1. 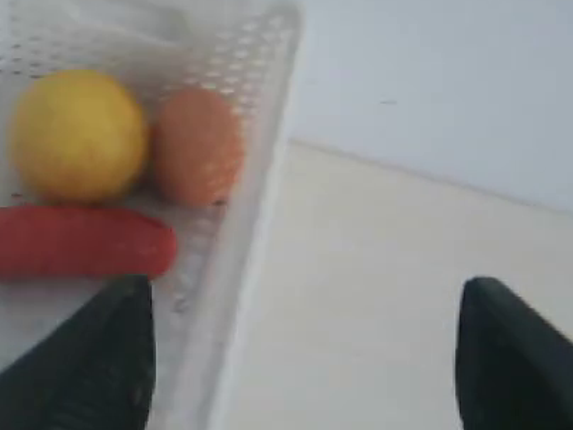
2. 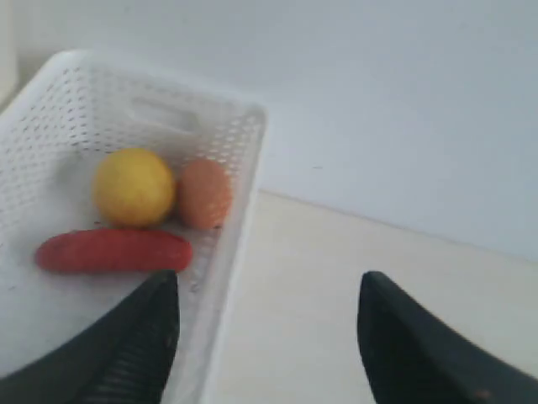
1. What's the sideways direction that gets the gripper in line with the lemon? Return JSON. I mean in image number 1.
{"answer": "left"}
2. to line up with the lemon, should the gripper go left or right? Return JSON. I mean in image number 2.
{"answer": "left"}
